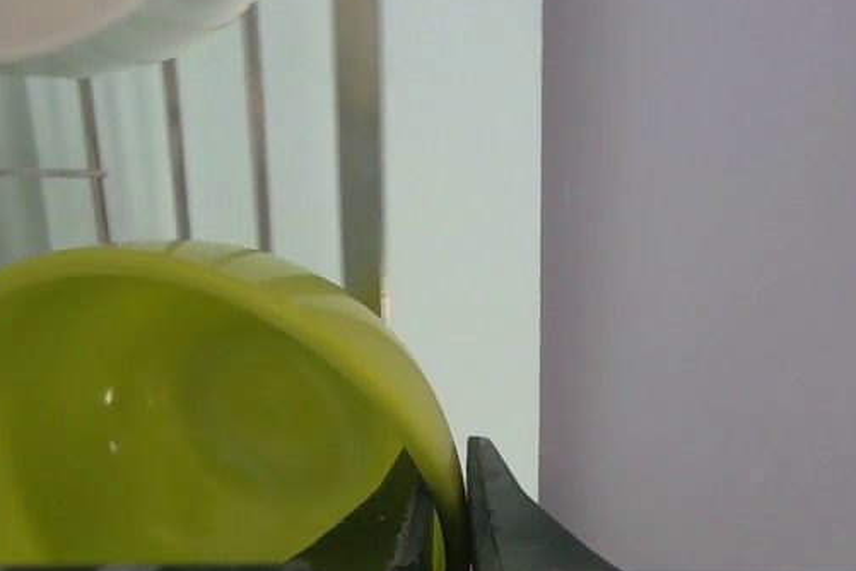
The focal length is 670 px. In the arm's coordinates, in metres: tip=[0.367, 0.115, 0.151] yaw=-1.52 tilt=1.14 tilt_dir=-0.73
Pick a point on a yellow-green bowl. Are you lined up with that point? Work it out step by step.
Yellow-green bowl: pixel (151, 402)
Where the gripper would land if it went straight down: (359, 435)
Offset right in the picture ≈ -0.028 m
Offset up in the picture ≈ 0.008 m
Picture right, in the arm's axes = (cos(yaw), sin(yaw)) = (cos(-1.52), sin(-1.52)) = (0.051, -0.999)
Picture up, in the arm's axes = (-sin(yaw), cos(yaw)) = (0.999, 0.051)
Move = offset right · picture right + offset up · picture up = -0.028 · (0.051, -0.999) + 0.008 · (0.999, 0.051) = (0.007, 0.028) m
Target = tip + move = (0.367, 0.115) + (0.007, 0.028) = (0.374, 0.143) m
Distance to move = √(0.007² + 0.028²) = 0.029 m
Lined up (within 0.02 m)? 0.029 ≥ 0.02, so no
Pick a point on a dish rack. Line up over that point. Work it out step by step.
Dish rack: pixel (356, 100)
Where the gripper would land if it went straight down: (359, 435)
Offset right in the picture ≈ 0.012 m
Offset up in the picture ≈ 0.081 m
Picture right, in the arm's axes = (cos(yaw), sin(yaw)) = (cos(-1.52), sin(-1.52)) = (0.051, -0.999)
Picture up, in the arm's axes = (-sin(yaw), cos(yaw)) = (0.999, 0.051)
Move = offset right · picture right + offset up · picture up = 0.012 · (0.051, -0.999) + 0.081 · (0.999, 0.051) = (0.082, -0.008) m
Target = tip + move = (0.367, 0.115) + (0.082, -0.008) = (0.449, 0.107) m
Distance to move = √(0.082² + (-0.008)²) = 0.082 m
Lined up to begin with (within 0.02 m)? 0.082 ≥ 0.02, so no
